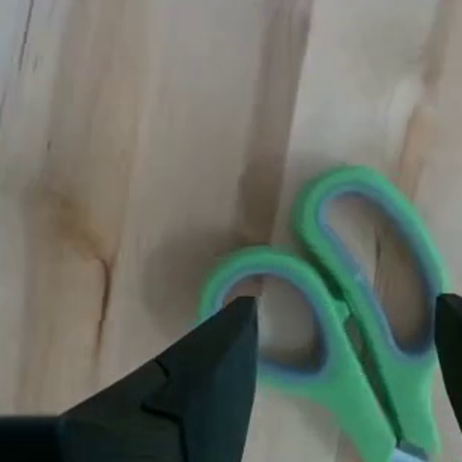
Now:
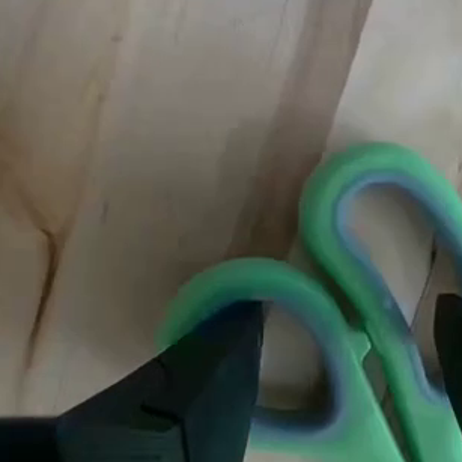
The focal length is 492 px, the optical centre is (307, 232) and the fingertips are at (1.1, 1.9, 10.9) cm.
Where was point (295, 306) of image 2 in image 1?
[292, 279]
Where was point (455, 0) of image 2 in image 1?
[360, 66]
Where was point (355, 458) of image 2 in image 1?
[339, 397]
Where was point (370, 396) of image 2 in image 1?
[350, 351]
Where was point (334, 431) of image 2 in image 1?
[323, 376]
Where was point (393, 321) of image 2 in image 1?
[364, 291]
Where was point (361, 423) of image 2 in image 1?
[344, 371]
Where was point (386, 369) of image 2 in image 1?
[361, 330]
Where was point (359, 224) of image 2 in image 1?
[333, 222]
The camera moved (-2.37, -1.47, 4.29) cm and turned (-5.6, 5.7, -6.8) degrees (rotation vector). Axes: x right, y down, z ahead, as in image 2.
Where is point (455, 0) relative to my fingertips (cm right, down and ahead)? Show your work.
Same point in image 1: (360, 66)
Lens distortion: small
Corrected for the turn = (360, 66) rotated by (5.6, -5.7, 6.8) degrees = (335, 17)
Shift in x = 335 - 455 = -120 px
Pixels from centre = 335 - 307 = 28 px
Depth = (focal length * move right - pixels from centre * move ahead) / shift = (492 * (-2.37) - 28 * 4.29) / (-120) = (-1166.04 - 120.12) / (-120) = -1286.16 / (-120) = 10.7 cm
Right of the camera = (x - centre x) * depth / focal length = (455 - 307) * 10.7 / 492 = 3.2 cm
Down from the camera = (y - centre y) * depth / focal length = (0 - 232) * 10.7 / 492 = -5.0 cm
From the fingertips = (right, down, depth) - fingertips = (3.2, -5.0, 10.7) - (1.1, 1.9, 10.9) = (2.1, -6.9, -0.2) cm
Would closing now pinch that exact spot? no
